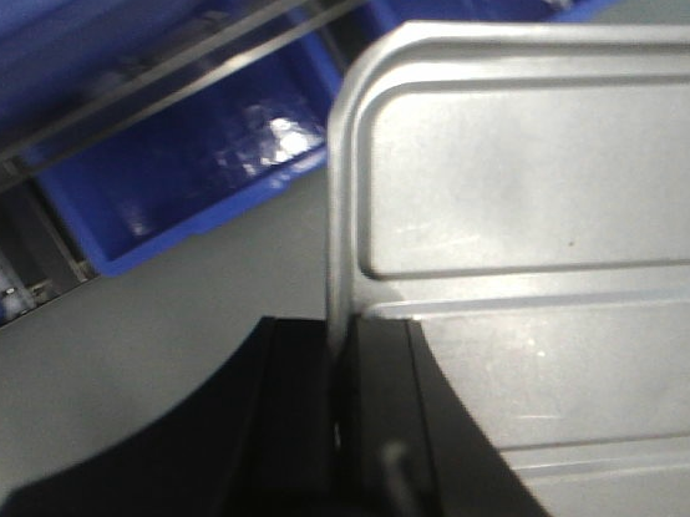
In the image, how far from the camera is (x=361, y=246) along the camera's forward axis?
0.133m

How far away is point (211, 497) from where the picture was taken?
61mm

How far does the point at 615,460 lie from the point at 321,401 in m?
0.102

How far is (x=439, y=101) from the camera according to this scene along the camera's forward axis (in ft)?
0.426

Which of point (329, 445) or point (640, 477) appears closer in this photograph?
point (329, 445)

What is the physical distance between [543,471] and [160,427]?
11.0 centimetres

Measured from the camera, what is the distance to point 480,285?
0.460 ft

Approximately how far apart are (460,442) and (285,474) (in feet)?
0.073

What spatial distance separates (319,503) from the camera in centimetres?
7.3

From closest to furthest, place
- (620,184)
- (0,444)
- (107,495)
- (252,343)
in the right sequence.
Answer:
1. (107,495)
2. (252,343)
3. (620,184)
4. (0,444)

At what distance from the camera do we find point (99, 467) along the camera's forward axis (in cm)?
6.5

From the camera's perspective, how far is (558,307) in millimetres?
146

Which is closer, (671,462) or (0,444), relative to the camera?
(671,462)

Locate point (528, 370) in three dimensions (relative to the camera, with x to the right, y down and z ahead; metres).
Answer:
(0.043, 0.026, 0.148)

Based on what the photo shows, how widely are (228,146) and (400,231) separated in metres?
0.776

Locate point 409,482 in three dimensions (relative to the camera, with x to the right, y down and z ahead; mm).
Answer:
(7, 26, 74)

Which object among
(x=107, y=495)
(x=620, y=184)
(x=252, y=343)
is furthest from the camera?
(x=620, y=184)

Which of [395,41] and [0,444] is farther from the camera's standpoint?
[0,444]

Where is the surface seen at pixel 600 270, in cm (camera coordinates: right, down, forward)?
(5.9, 0.3, 14.5)

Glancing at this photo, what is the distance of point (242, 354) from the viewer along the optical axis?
0.099 meters

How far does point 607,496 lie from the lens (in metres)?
0.159

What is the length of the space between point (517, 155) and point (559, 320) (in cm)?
4.1
